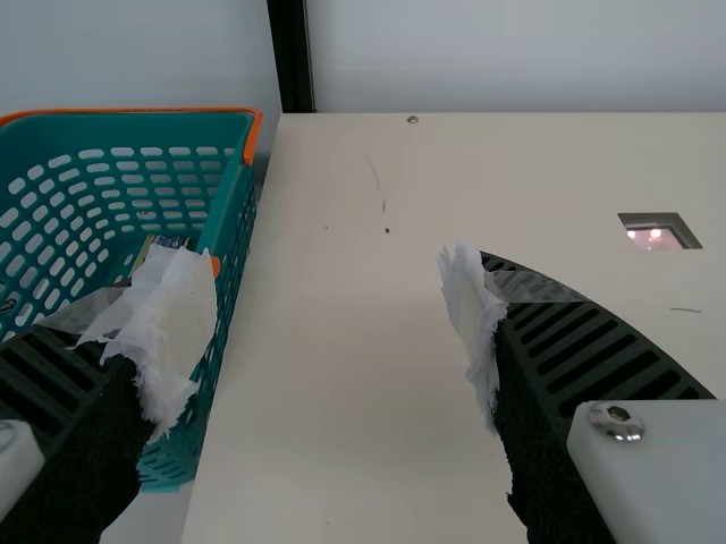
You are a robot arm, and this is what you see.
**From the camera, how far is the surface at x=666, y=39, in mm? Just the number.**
509

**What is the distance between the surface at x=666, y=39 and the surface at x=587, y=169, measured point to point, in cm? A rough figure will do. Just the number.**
21

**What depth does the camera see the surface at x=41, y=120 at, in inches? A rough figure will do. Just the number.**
18

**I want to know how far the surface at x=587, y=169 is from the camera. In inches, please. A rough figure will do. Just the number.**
18

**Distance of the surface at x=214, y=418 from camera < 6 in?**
No.

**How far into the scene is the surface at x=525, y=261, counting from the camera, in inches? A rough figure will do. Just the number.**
15

